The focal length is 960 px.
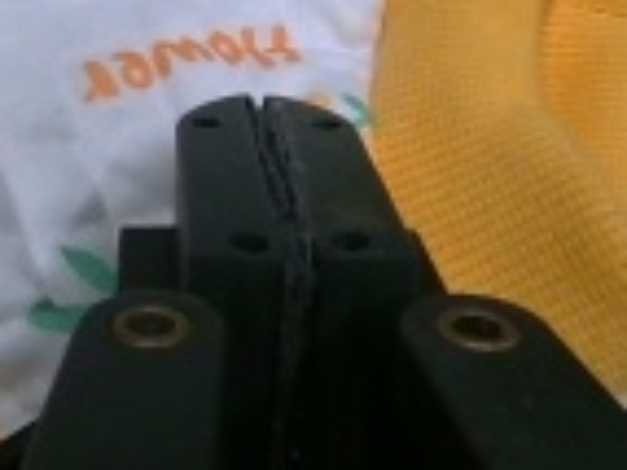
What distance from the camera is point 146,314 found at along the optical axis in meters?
0.073

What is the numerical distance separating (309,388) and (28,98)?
1.64 inches

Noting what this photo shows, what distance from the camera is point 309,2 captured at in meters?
0.116

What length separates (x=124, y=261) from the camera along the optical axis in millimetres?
86

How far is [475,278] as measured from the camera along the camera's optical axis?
10.3 cm

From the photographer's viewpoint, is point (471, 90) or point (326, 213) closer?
point (326, 213)

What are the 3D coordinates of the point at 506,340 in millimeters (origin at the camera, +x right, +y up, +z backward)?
(14, -7, -73)

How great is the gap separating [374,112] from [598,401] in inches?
2.17

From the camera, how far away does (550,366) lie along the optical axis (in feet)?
0.230

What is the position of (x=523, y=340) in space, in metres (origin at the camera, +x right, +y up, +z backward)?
(0.015, -0.007, -0.073)

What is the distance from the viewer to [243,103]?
0.101m

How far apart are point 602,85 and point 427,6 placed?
0.089 ft

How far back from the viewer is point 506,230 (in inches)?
4.02

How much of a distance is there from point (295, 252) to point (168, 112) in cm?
2.7

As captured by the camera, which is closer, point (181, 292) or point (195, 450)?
point (195, 450)

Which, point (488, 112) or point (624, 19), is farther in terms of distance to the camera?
point (624, 19)

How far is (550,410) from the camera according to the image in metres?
0.066

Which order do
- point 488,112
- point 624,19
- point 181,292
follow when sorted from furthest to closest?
point 624,19 → point 488,112 → point 181,292

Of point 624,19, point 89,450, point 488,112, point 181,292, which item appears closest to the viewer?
point 89,450

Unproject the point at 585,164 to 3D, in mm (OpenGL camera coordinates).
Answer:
(27, 7, -100)

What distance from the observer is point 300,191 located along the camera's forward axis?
3.46 inches

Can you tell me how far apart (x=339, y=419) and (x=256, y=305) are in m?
0.012
